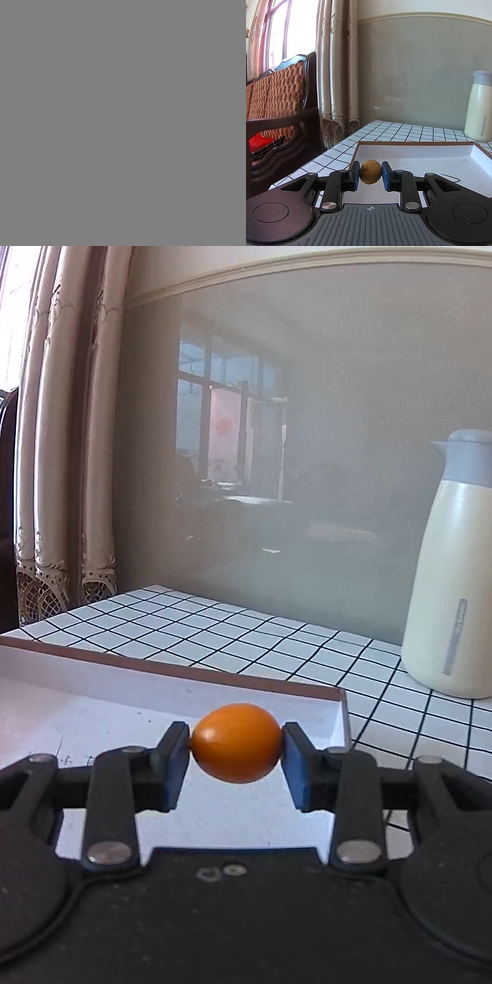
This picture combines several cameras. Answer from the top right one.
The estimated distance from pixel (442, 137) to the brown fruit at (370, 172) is 46.3 cm.
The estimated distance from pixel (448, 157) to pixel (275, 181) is 70.0 cm.
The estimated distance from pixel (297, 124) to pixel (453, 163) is 74.3 cm.
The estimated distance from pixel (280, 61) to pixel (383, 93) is 121.9 cm.
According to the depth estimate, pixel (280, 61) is 117.1 cm from the camera.
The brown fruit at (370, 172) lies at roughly 12.5 cm from the camera.
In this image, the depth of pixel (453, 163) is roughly 31.2 cm.
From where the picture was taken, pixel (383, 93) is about 70.5 cm away.
